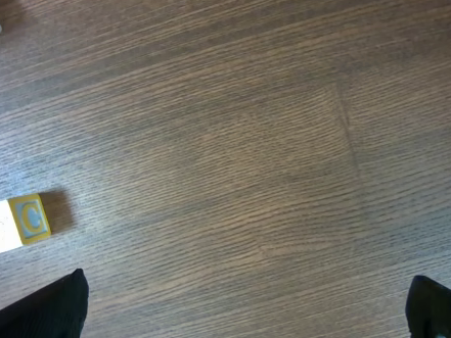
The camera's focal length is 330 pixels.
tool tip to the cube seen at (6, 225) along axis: 9 centimetres
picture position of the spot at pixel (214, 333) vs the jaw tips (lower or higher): lower
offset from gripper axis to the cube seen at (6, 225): left: 14 centimetres, down: 4 centimetres
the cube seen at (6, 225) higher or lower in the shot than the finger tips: higher
